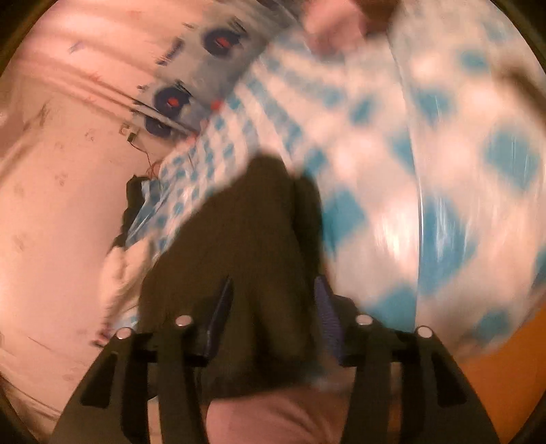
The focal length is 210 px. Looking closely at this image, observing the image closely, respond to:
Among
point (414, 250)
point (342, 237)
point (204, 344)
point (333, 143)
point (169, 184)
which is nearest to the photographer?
point (204, 344)

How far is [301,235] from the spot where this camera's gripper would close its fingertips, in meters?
0.124

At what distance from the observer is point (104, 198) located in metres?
1.014

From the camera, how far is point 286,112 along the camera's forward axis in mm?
425

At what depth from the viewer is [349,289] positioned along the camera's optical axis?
0.177 metres

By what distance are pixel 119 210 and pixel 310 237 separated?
1.332 meters

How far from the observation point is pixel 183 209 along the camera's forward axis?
80.3cm

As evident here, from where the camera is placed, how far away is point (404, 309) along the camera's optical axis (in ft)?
0.439

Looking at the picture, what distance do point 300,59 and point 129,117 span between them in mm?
1072

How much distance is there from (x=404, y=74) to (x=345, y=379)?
397mm

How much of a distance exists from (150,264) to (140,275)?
8.8cm

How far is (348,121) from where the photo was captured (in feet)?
0.863

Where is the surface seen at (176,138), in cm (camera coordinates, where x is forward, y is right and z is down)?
(114.7, -62.2, -57.3)

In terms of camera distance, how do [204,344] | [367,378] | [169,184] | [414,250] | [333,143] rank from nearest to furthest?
[367,378] → [204,344] → [414,250] → [333,143] → [169,184]

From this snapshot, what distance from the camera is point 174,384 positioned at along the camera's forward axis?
0.140 ft

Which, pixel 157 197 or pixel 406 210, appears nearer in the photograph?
pixel 406 210

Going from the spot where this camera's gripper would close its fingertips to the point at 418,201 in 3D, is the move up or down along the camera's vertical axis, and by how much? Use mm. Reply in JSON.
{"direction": "up", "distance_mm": 61}

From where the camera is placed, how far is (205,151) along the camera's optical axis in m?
0.844

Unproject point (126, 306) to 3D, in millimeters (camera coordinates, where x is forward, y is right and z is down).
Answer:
(618, -571, 302)

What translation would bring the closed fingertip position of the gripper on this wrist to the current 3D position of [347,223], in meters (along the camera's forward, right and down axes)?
(0.078, 0.074, -0.041)

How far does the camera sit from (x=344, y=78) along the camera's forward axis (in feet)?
1.036

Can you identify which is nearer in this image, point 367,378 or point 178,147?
point 367,378

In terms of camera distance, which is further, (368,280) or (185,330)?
(368,280)

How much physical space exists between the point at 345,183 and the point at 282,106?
34.2 cm

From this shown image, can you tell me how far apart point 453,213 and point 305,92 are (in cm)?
41.0

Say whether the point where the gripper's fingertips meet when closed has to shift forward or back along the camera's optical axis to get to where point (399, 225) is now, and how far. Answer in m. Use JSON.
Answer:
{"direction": "forward", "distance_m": 0.035}

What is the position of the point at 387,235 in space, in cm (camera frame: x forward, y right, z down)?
(17.1, 10.2, 0.6)
